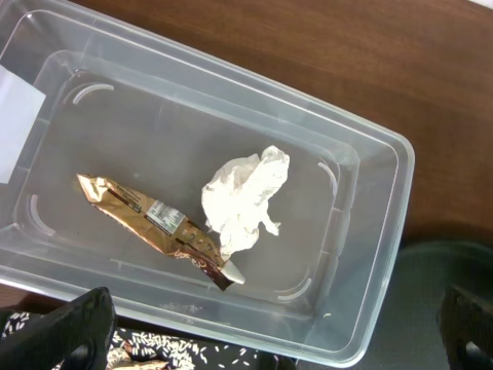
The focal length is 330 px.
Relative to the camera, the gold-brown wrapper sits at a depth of 29.7 centimetres.
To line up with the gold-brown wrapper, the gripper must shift left.
